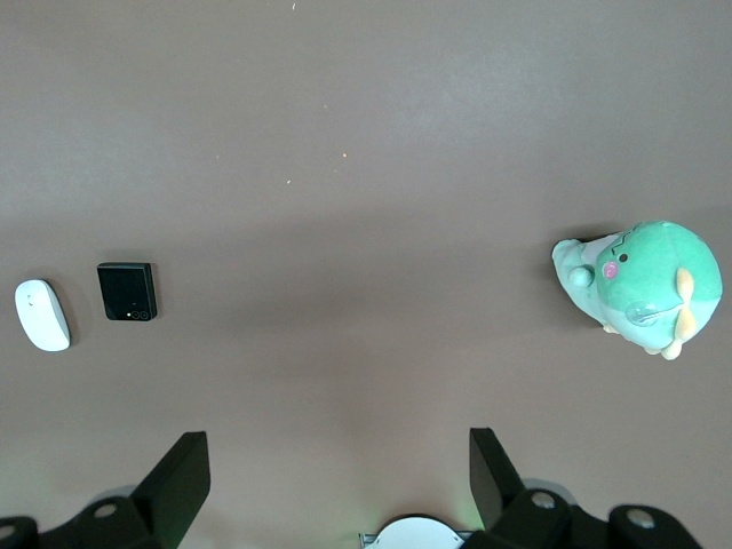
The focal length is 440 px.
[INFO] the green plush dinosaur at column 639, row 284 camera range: 401 mm
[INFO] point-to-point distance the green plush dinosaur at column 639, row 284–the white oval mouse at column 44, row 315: 775 mm
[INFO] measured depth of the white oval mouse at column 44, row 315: 653 mm
